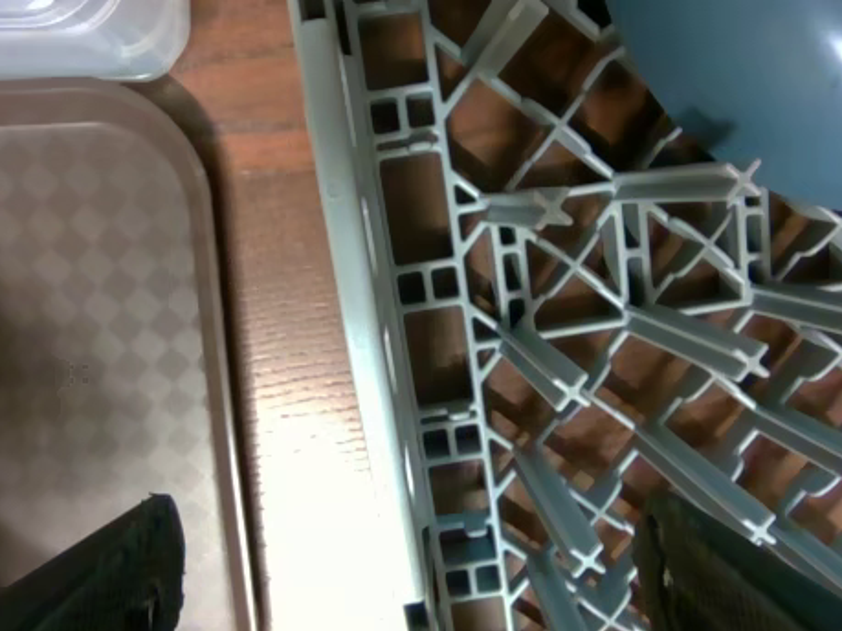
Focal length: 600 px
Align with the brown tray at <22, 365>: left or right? Left, that's it.
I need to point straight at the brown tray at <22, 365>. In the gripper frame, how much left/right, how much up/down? Move the gripper 16.2 centimetres to the left and 5.0 centimetres down.
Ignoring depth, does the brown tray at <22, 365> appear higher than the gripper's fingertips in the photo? Yes.
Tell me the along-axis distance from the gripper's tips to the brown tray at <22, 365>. 15.1 centimetres in the pointing direction.
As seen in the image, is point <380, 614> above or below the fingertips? In the image, point <380, 614> is below the fingertips.
